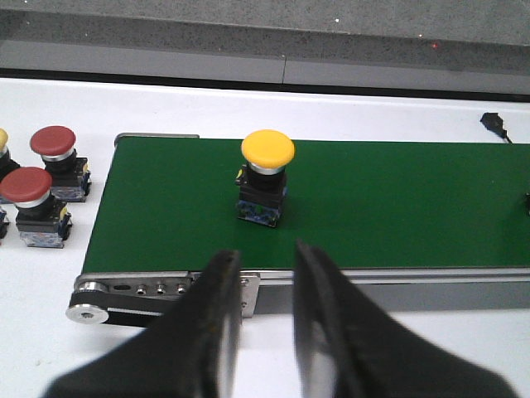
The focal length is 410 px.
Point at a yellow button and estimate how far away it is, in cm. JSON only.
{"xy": [267, 148], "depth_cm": 28.1}
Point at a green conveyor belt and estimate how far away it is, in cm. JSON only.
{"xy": [383, 205], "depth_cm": 35.9}
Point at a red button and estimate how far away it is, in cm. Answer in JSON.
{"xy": [54, 140], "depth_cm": 36.9}
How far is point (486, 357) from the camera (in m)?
0.34
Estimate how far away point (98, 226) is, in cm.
31.8
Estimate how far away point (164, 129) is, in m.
0.51
